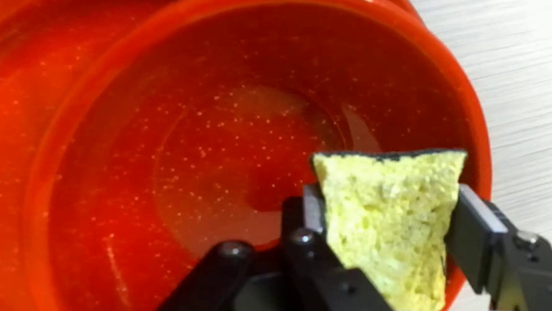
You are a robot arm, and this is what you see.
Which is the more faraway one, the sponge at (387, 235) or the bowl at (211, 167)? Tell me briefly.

The bowl is further.

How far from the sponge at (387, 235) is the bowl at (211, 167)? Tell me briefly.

Around 0.084 meters.

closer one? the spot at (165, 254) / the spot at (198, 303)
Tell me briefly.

the spot at (198, 303)

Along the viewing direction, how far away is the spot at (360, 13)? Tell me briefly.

Its depth is about 0.150 meters.

